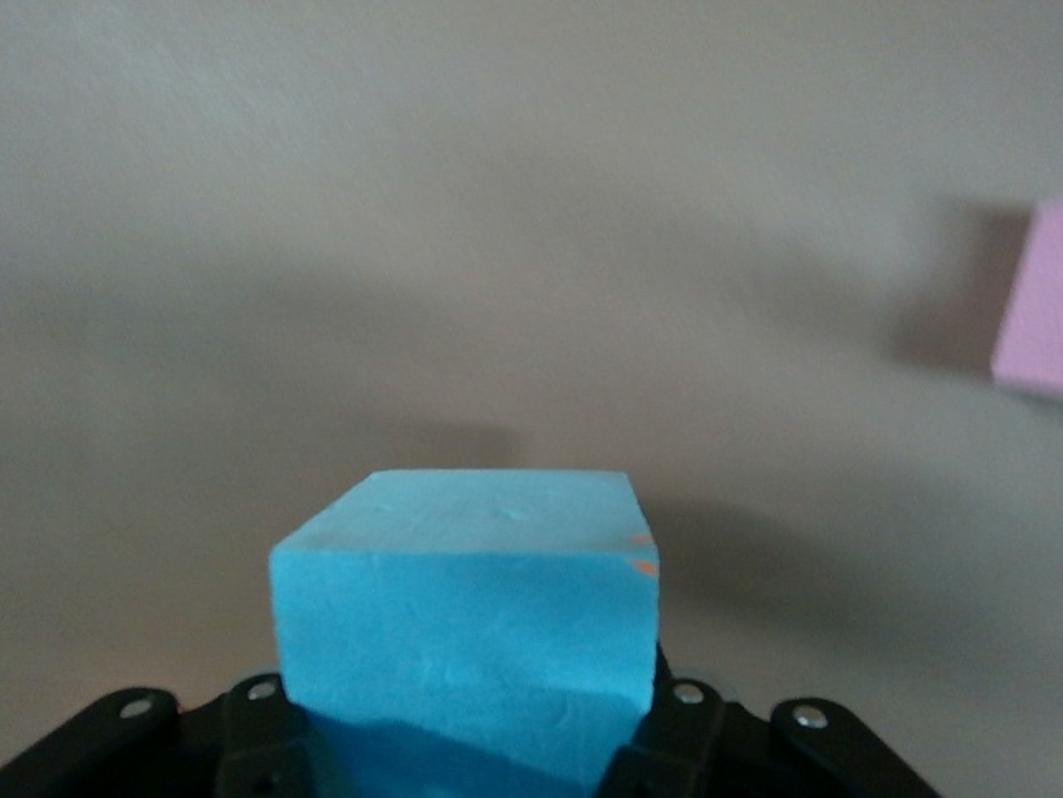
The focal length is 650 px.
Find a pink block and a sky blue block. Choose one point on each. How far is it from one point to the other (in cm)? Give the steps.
Pink block: at (1027, 358), depth ≈ 21.7 cm
Sky blue block: at (467, 614), depth ≈ 9.6 cm
Gap in the image plane ≈ 18.4 cm
Depth gap = 21.7 − 9.6 = 12.1 cm
Straight-line distance = √(gap in the image plane² + depth gap²) = √(18.4² + 12.1²) = 22.0 cm
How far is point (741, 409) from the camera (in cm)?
22.9
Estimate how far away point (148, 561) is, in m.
0.24
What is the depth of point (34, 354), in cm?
23.2
